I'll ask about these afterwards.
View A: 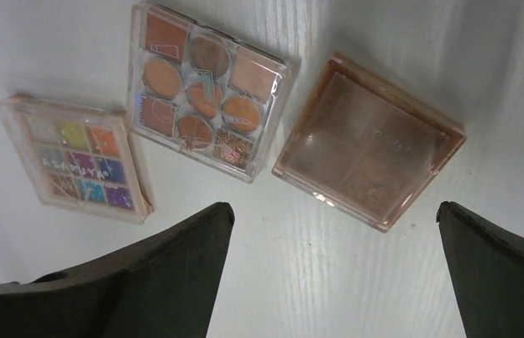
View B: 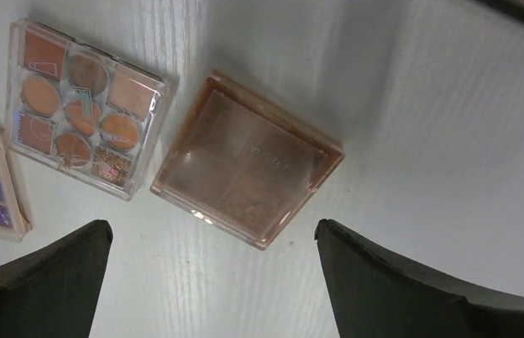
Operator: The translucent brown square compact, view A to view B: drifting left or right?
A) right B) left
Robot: B)
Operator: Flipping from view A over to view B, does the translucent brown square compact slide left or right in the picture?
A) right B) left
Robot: B)
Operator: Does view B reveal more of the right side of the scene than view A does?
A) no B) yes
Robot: B)
